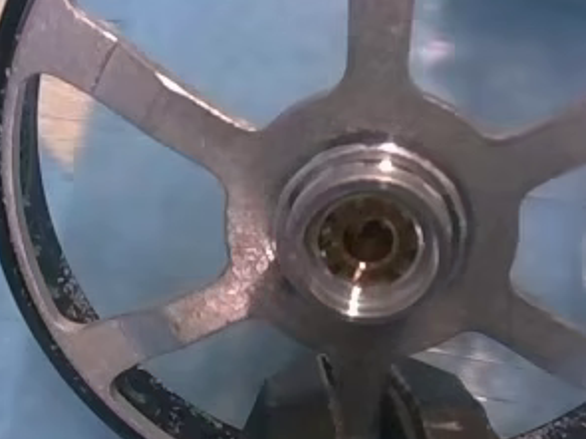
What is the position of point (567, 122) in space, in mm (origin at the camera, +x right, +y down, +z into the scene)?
(29, -10, 84)

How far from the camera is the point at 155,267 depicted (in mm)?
119

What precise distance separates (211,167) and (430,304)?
0.030m

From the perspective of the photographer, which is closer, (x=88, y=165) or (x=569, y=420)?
(x=569, y=420)

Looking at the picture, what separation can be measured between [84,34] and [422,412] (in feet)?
0.177

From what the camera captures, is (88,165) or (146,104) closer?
(146,104)

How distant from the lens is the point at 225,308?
0.306 ft

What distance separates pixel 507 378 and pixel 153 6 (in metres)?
0.084

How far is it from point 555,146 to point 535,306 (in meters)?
0.018

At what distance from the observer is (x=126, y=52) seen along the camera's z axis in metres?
0.086

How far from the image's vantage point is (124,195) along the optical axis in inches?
4.90

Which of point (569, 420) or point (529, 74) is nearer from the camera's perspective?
point (569, 420)

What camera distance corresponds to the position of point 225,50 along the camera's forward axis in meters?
0.133

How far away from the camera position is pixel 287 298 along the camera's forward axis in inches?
3.62

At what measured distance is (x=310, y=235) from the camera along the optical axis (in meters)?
0.089

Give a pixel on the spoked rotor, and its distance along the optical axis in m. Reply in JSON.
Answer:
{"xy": [374, 237], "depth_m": 0.090}

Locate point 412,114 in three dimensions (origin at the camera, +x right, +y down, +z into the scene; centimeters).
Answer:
(1.3, -1.1, 8.5)

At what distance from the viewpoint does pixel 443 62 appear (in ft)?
0.438
